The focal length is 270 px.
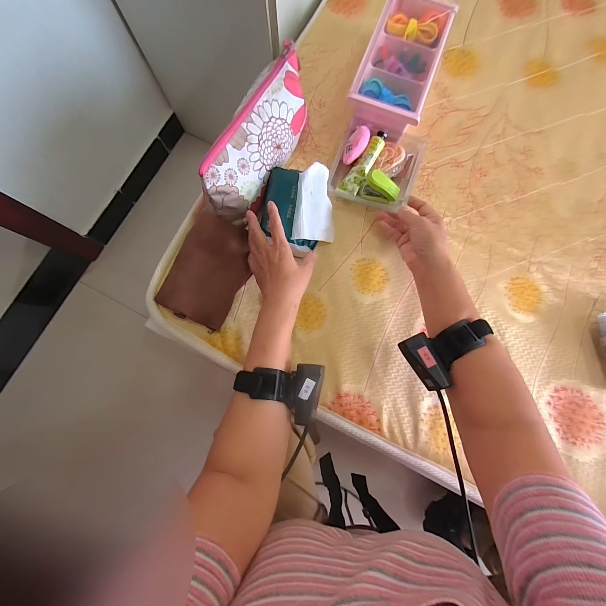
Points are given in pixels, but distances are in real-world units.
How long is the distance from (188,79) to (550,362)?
3.759 ft

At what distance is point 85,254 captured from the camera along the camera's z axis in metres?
0.828

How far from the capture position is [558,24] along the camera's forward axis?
534mm

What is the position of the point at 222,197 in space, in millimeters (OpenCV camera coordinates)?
(-113, -148, 379)

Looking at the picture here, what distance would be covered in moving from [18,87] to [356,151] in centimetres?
69.9

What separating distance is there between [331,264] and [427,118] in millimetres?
332

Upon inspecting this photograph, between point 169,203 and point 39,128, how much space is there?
1.270 feet

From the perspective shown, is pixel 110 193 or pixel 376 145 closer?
pixel 376 145

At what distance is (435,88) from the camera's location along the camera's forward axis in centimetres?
50.7

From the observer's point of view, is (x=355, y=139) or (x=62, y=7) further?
(x=62, y=7)

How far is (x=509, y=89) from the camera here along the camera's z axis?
1.653 ft

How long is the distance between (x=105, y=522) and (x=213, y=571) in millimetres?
1183

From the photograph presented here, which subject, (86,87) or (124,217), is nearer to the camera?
(86,87)

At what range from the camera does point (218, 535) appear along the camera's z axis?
0.737 ft

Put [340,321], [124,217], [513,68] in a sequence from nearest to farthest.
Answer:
[340,321] → [513,68] → [124,217]

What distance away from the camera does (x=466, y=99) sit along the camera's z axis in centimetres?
49.9

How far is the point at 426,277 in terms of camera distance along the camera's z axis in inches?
14.42

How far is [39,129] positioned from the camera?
0.604 meters

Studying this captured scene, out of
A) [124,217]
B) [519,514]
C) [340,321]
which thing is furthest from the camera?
[124,217]

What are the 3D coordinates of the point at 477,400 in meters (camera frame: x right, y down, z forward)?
(0.190, 0.106, 0.292)

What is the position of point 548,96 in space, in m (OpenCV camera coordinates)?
(0.465, -0.392, 0.510)

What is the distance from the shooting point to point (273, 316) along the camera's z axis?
33.4 cm

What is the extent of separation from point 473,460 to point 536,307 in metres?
0.294
